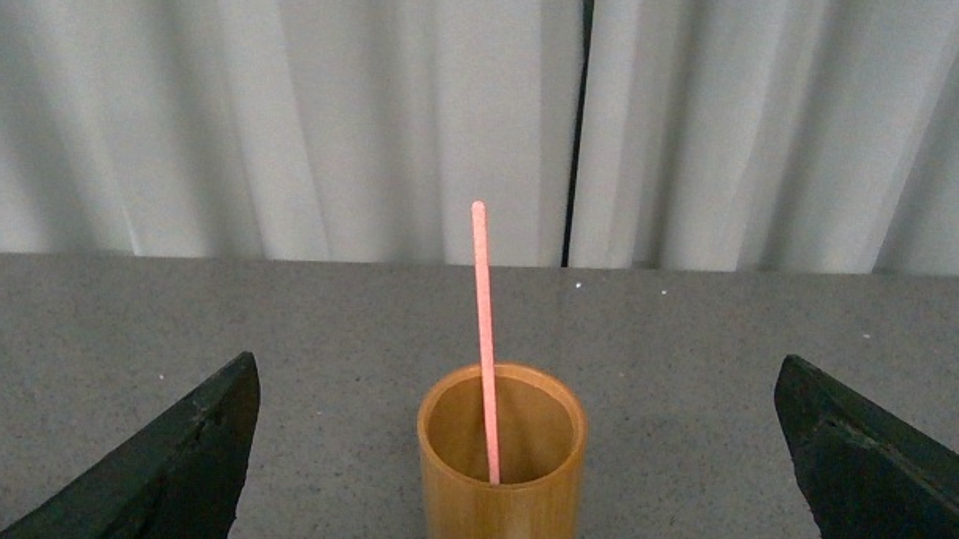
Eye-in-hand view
- Forward gap along the tool axis between gripper tips and the holder near (503, 508)? No need to be exact.
- 99 mm
- Give the up/down error between the gripper's forward axis and the holder near (503, 508), measured in the wrist camera view. No need to be exact.
- 169 mm down
